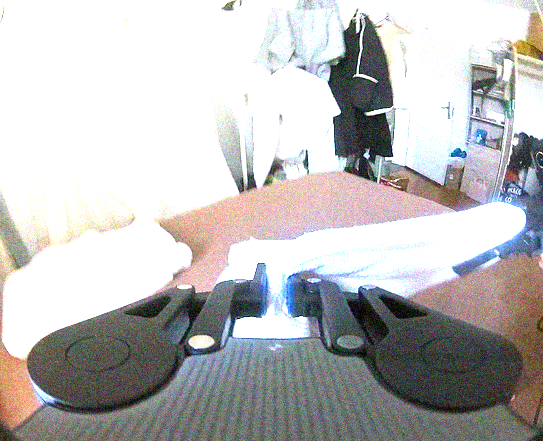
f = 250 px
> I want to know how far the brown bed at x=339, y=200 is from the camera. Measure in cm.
92.7
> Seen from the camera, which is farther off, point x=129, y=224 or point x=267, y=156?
point x=267, y=156
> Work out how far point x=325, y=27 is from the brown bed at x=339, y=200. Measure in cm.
120.1
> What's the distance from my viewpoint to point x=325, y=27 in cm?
124.7
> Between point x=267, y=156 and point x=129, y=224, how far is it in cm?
82.1
